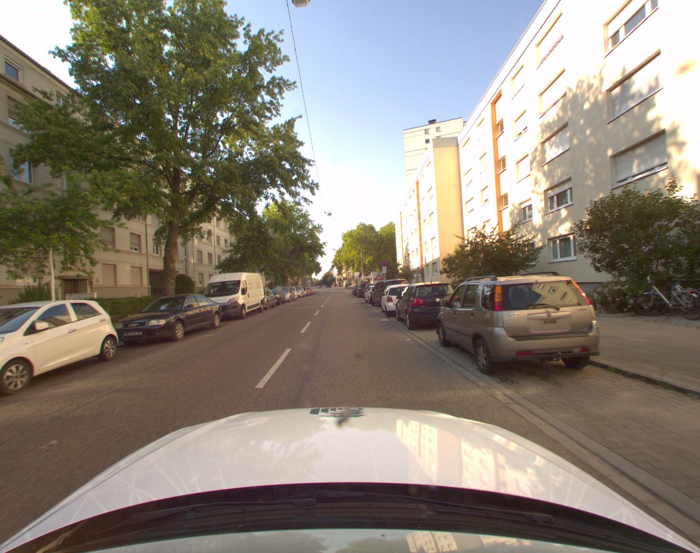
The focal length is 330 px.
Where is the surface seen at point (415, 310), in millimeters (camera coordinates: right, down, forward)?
(1973, 1041, 10276)

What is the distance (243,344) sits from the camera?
327 inches

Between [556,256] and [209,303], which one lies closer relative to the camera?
[209,303]

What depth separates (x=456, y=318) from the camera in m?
6.34

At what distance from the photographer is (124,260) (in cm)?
2717

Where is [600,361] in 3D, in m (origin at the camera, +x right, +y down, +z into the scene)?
(3.98, 1.35, 5.47)

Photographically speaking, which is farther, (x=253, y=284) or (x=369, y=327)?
(x=253, y=284)

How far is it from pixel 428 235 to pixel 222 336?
33.0m

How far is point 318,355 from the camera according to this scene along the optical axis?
22.9ft

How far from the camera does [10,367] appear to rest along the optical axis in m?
4.92

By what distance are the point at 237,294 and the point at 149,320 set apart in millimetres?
6659

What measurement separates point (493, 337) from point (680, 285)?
31.9 ft

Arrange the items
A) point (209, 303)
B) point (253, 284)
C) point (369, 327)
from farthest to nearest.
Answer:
point (253, 284) > point (209, 303) > point (369, 327)

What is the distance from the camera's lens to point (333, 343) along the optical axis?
8.30 metres

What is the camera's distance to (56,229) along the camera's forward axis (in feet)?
40.3

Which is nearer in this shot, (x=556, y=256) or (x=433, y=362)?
(x=433, y=362)

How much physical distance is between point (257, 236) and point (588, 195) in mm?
29739

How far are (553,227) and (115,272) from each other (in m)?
31.4

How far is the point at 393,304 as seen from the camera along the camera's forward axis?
14.8 meters

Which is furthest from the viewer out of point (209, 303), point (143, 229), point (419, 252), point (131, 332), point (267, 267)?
point (419, 252)

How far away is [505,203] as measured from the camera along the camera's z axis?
25.9 meters

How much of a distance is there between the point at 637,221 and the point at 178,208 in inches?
900

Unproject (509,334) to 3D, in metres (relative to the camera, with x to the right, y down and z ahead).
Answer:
(2.36, 0.86, 5.02)
